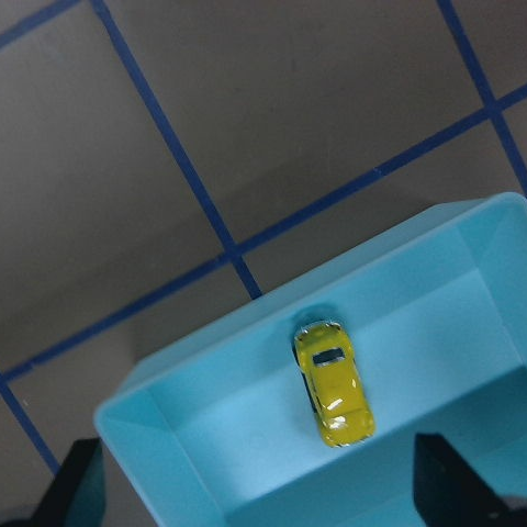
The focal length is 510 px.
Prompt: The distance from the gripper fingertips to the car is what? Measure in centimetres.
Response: 26.0

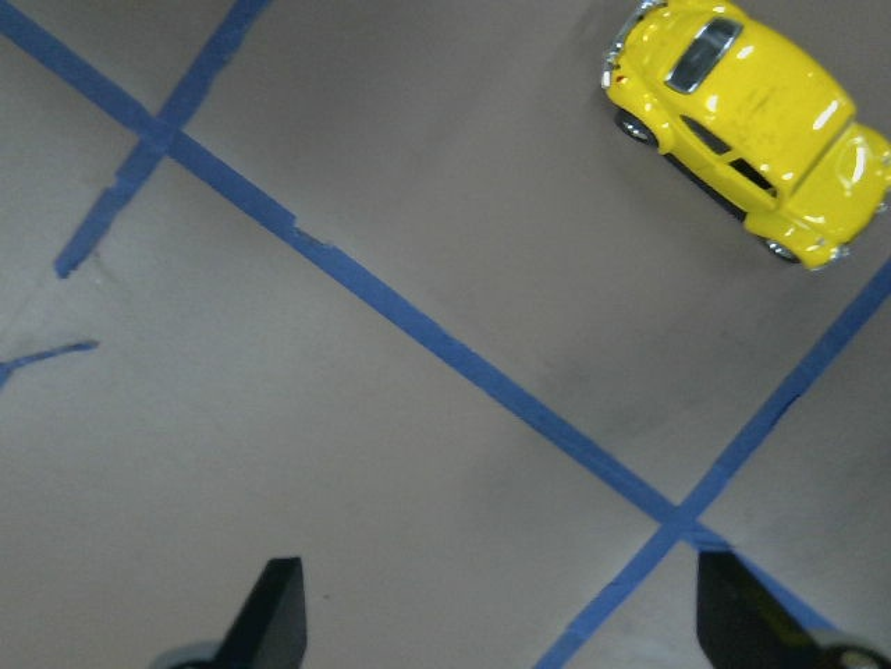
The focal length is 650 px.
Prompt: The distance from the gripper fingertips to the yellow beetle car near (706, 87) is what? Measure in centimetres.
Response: 15.8

